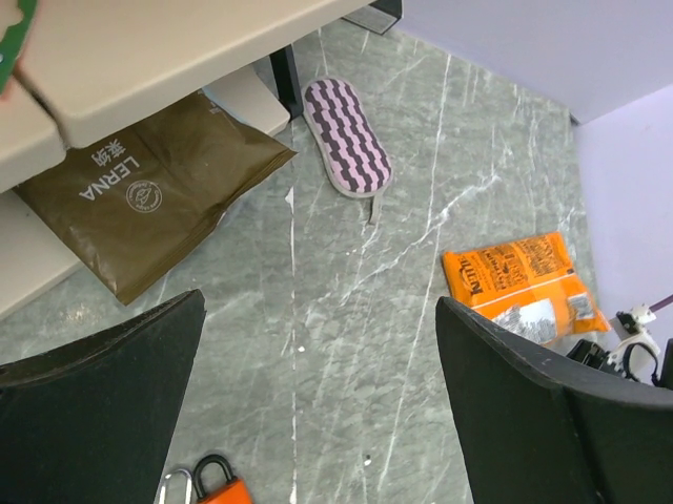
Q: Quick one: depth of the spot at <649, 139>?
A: 72.5 cm
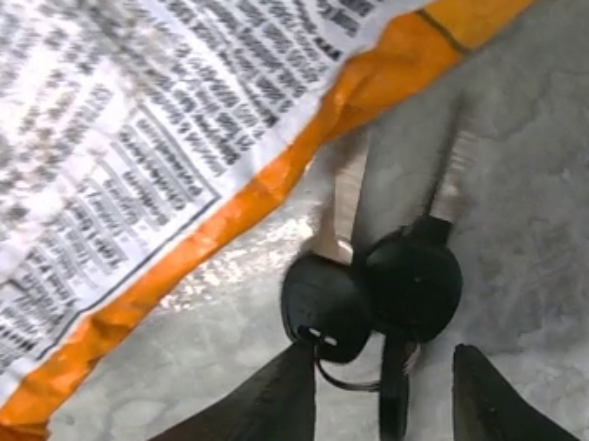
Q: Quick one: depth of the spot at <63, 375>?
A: 14.1 cm
